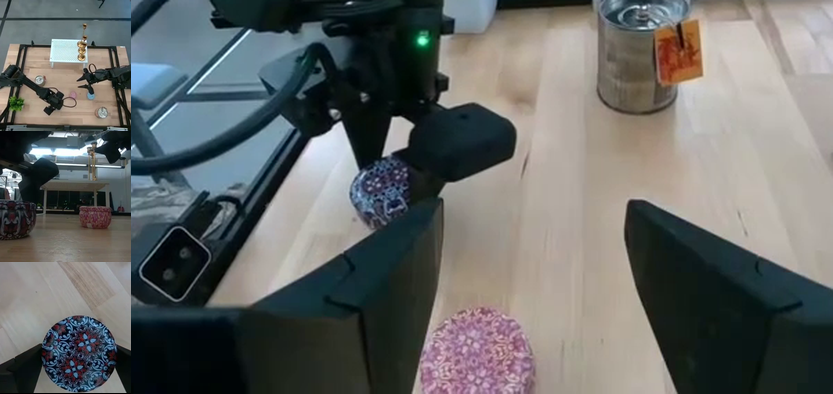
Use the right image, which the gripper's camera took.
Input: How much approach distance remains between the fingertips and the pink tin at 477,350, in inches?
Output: 3.6in.
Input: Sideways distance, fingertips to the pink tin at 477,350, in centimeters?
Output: 2.2cm to the left.
